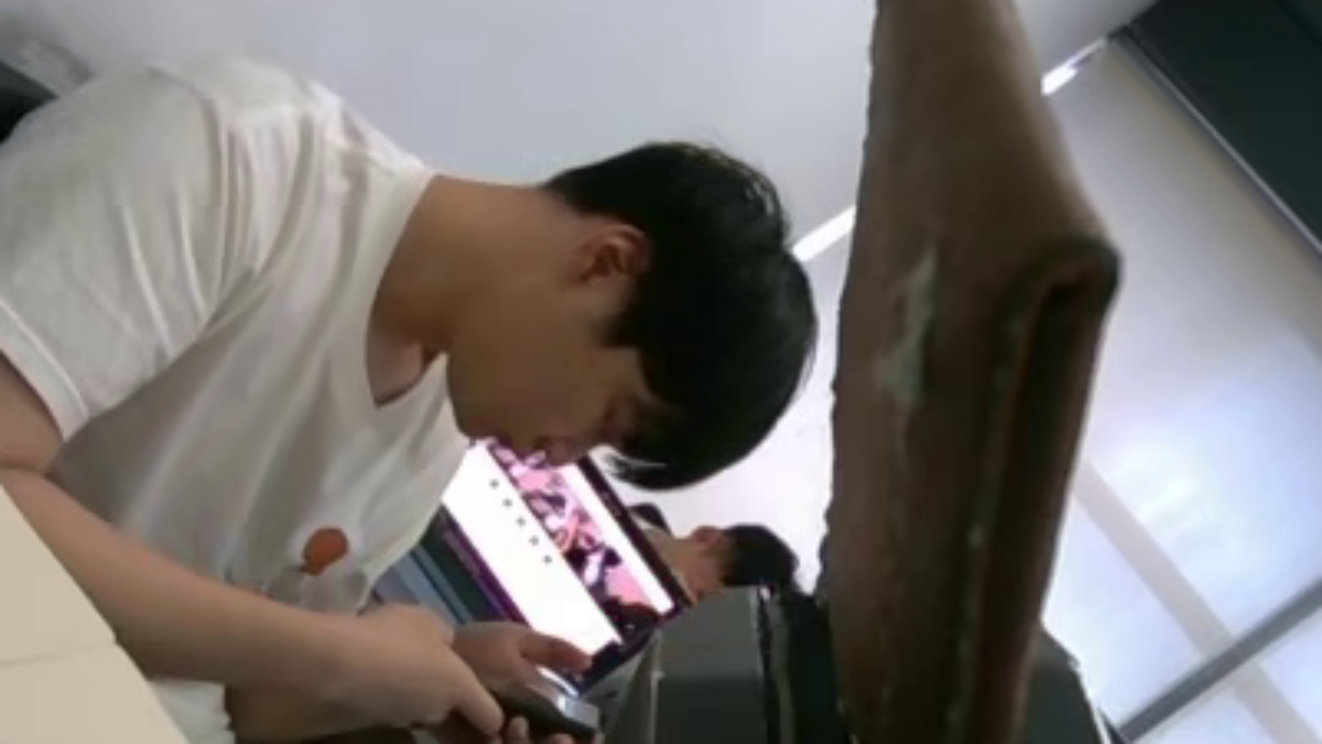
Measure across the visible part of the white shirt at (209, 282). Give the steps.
Real span ≈ 41.6 cm
Endpoints: (67, 97), (409, 543)
Span in the image = √((409 − 67)² + (543 − 97)²) = 562 px
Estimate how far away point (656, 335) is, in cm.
89.3
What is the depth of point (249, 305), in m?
0.83
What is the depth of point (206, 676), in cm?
82.8
